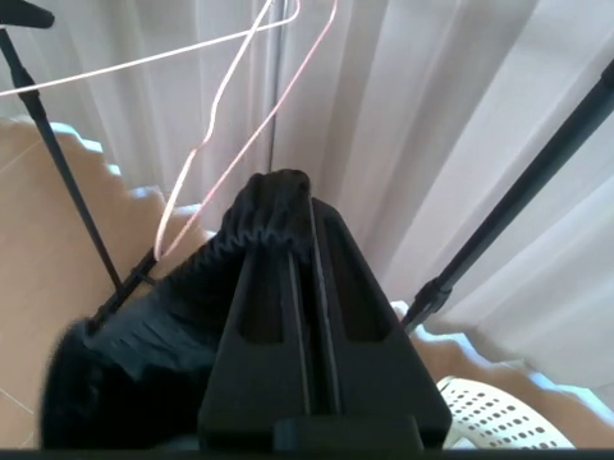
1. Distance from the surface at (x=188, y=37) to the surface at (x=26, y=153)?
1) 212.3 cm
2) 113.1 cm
2)
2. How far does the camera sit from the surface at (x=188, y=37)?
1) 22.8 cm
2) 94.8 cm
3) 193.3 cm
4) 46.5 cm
2)
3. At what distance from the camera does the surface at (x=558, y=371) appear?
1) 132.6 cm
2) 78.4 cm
1)
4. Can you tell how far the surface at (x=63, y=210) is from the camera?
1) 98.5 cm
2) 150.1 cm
2)
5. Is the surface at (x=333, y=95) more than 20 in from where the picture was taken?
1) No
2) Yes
2)
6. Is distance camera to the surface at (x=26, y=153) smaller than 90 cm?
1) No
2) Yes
1)
